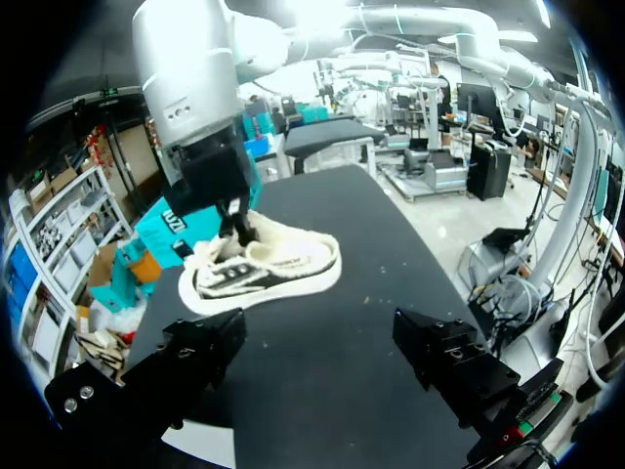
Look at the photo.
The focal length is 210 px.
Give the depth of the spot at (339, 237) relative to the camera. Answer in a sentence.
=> Seen from the camera, the spot at (339, 237) lies at a depth of 0.45 m.
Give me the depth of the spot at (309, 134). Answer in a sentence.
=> Measured from the camera, the spot at (309, 134) is 1.62 m away.
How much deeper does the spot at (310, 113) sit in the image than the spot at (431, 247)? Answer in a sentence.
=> Subtracting the depth of the spot at (431, 247) from that of the spot at (310, 113) gives 1.15 m.
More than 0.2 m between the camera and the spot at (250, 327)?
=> yes
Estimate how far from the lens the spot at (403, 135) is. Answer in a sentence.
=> In this image, the depth of the spot at (403, 135) is roughly 2.80 m.
